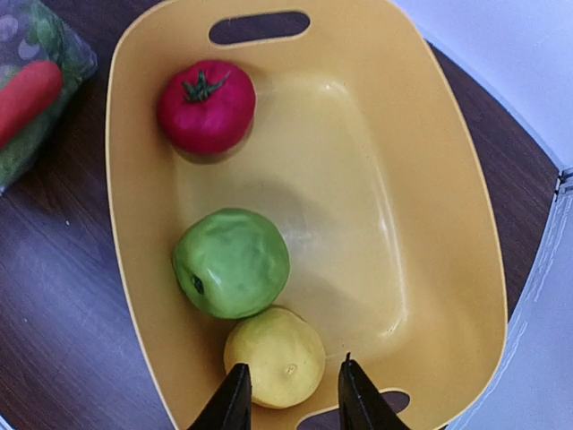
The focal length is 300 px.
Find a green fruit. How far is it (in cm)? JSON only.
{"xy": [231, 263], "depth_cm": 17.9}
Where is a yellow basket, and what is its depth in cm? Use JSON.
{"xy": [356, 159], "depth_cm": 27.6}
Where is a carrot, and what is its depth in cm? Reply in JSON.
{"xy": [42, 91], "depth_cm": 18.3}
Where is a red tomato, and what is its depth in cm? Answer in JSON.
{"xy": [206, 107], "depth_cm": 20.4}
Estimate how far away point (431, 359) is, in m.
0.202
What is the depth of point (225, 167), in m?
0.263
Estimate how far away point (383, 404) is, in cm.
6.3
